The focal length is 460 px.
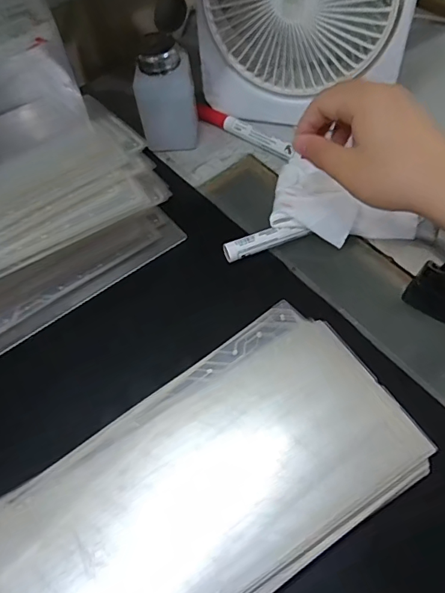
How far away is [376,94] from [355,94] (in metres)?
0.016

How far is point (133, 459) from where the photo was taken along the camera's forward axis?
29.1 centimetres

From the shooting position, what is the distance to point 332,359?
0.316 metres

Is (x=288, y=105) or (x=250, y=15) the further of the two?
(x=288, y=105)

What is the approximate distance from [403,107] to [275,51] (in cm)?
19.3

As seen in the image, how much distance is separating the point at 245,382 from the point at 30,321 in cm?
18.9

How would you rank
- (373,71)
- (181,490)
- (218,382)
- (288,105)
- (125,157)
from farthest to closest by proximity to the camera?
(288,105), (373,71), (125,157), (218,382), (181,490)

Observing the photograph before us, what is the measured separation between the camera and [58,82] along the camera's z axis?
0.413 m

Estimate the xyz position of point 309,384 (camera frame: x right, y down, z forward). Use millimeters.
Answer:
(59, 59, 307)

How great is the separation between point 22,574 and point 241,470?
13.7cm

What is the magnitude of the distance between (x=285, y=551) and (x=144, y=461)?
99 millimetres

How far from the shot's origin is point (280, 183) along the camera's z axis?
0.438 meters

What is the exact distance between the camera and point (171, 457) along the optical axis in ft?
0.950

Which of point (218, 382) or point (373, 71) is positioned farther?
point (373, 71)

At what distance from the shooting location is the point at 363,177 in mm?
316

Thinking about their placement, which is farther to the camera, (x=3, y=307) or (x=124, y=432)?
(x=3, y=307)

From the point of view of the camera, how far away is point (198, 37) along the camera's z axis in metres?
0.446

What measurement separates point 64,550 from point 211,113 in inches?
16.60

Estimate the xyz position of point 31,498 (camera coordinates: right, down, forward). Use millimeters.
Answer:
(-119, 126, 285)

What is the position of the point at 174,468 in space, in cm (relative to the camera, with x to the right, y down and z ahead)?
(-3.0, 10.7, 28.6)

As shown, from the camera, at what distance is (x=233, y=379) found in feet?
1.034

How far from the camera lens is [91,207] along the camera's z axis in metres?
0.343

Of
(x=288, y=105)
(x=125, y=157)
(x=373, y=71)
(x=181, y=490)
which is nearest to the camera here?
(x=181, y=490)
